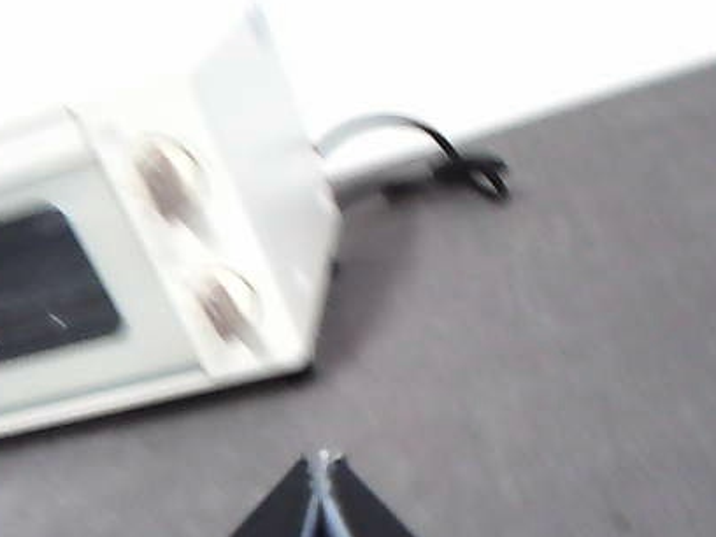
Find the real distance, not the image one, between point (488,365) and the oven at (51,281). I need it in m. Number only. 0.255
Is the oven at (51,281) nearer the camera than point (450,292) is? yes
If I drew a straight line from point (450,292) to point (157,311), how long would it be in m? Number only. 0.199
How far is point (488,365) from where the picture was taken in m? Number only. 0.450
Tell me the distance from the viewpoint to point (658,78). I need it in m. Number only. 0.778
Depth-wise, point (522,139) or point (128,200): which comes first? point (128,200)
